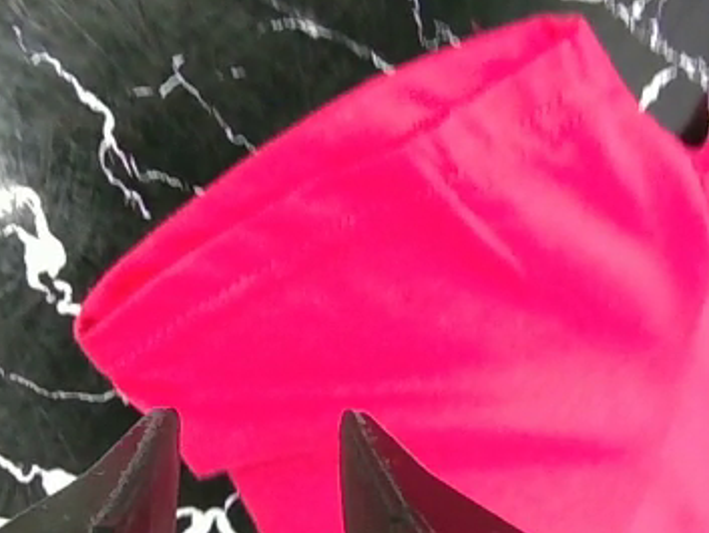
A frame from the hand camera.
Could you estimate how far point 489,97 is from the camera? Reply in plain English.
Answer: Point 489,97 lies at roughly 20.6 cm from the camera.
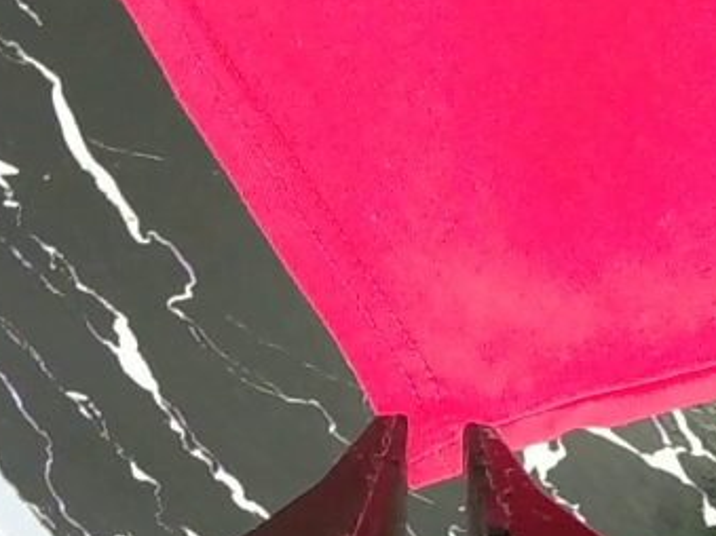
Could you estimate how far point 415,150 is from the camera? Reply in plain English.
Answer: Point 415,150 lies at roughly 19.5 cm from the camera.
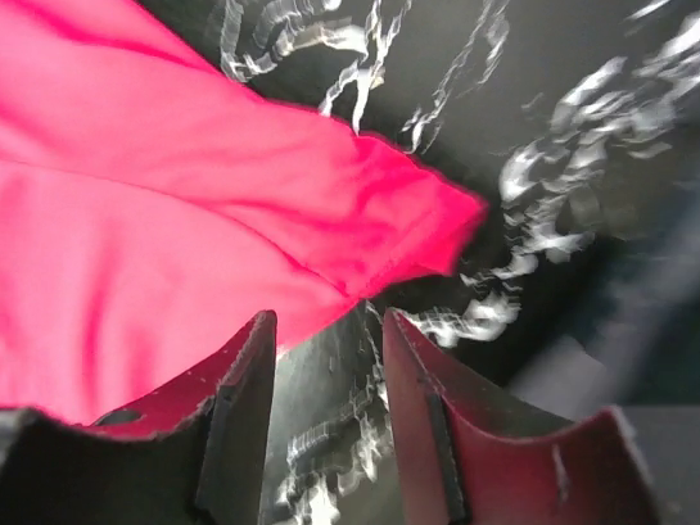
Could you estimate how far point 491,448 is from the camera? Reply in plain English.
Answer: Point 491,448 lies at roughly 5.0 cm from the camera.
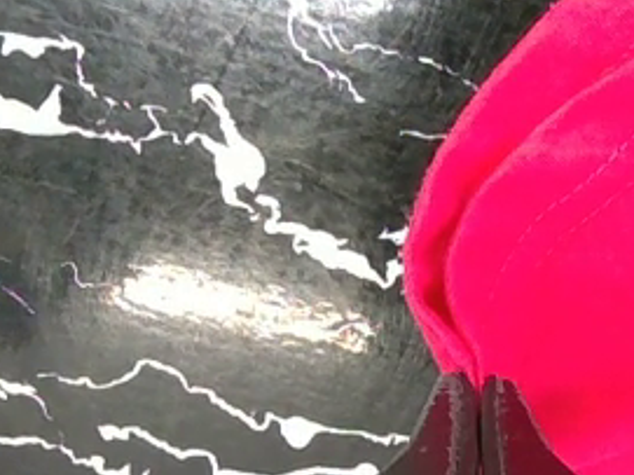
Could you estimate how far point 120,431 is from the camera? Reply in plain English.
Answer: Point 120,431 lies at roughly 19.8 cm from the camera.
